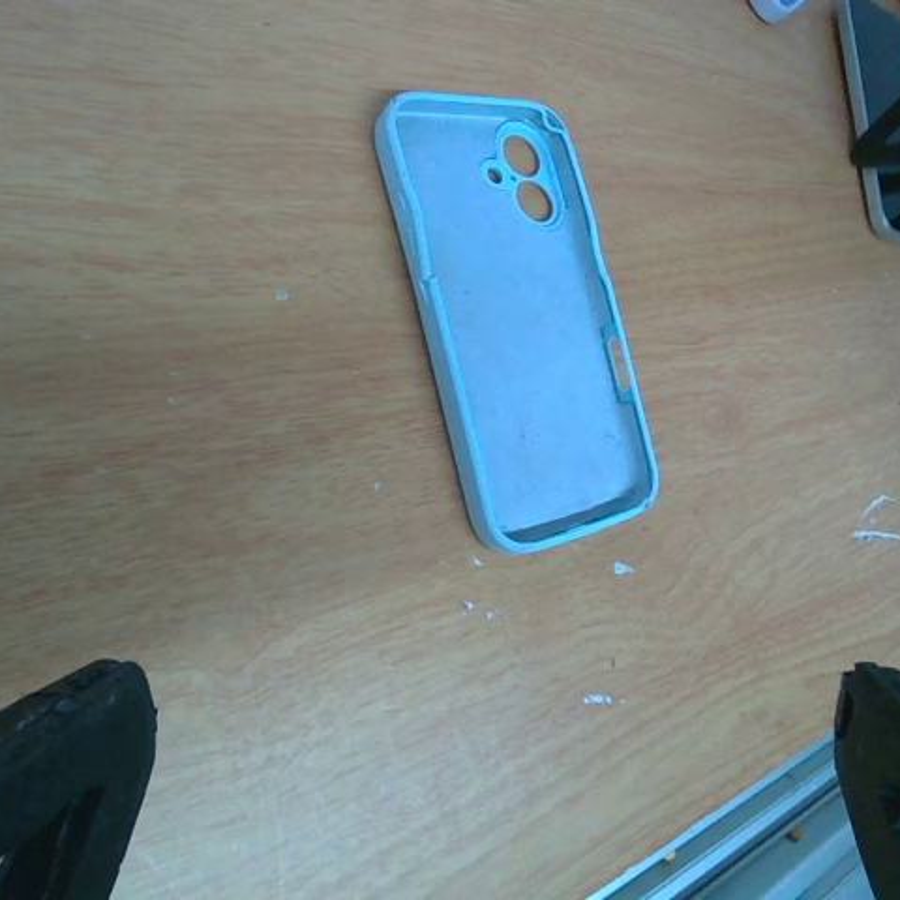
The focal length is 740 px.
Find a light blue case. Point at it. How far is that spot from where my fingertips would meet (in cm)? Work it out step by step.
Where the fingertips would meet: pixel (494, 704), depth ≈ 9.5 cm
Light blue case: pixel (542, 407), depth ≈ 25.0 cm
Ahead = object depth − fingertip depth = 25.0 − 9.5 = 15.5 cm
Right of the fingertips ≈ 1.8 cm
Down from the fingertips ≈ -4.6 cm
Distance = √(ahead² + right² + down²) = √(15.5² + 1.8² + (-4.6)²) = 16.3 cm
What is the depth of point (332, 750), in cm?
19.6
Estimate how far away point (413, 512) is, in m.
0.221
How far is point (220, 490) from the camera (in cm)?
19.1
